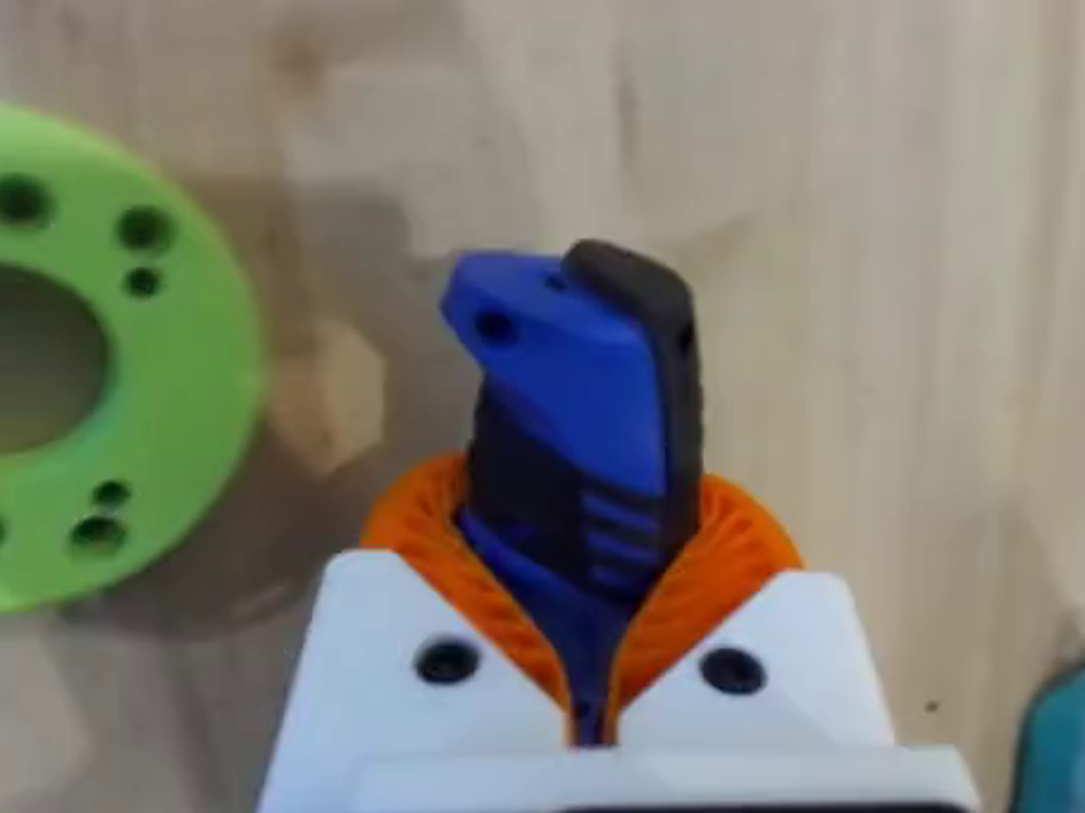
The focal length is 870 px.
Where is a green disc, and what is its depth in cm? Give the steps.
Position in the image: (29, 377)
Edges: (25, 110), (25, 606)
Size in pixels = 606 - 110 = 496 px
True size ~ 10.0 cm
Distance from the camera = focal length * true size / size in pixels = 870 * 10.0 / 496 = 17.5 cm
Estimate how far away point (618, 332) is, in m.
0.159
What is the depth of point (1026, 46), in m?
0.356
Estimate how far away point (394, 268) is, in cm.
23.0
